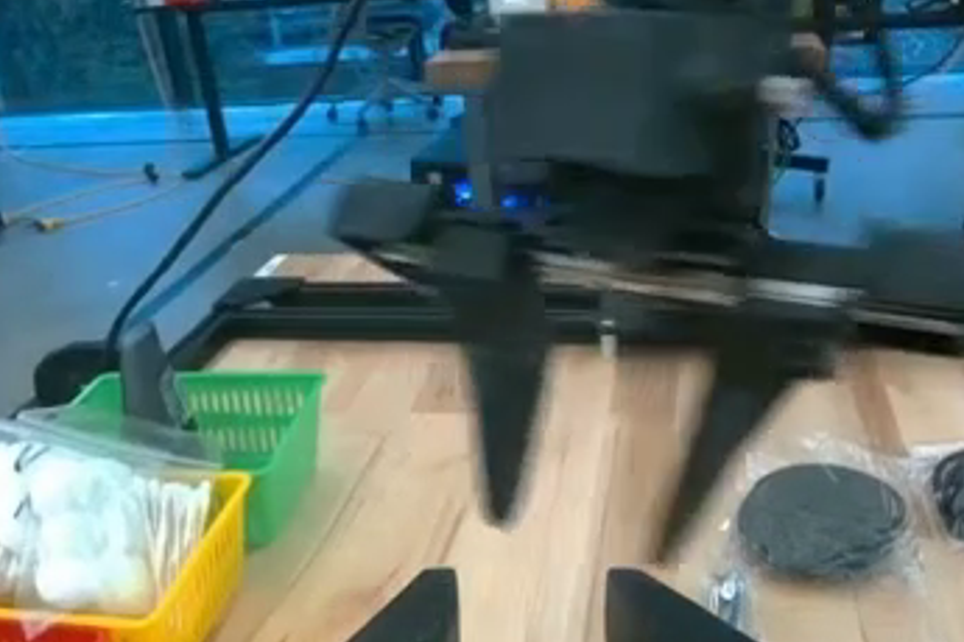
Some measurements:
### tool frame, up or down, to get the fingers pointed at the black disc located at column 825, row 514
For pointing at the black disc located at column 825, row 514, the required vertical shift in the end effector's frame is down.

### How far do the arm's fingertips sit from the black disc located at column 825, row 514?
Distance from the claw tips to the black disc located at column 825, row 514 is estimated at 39.7 cm.

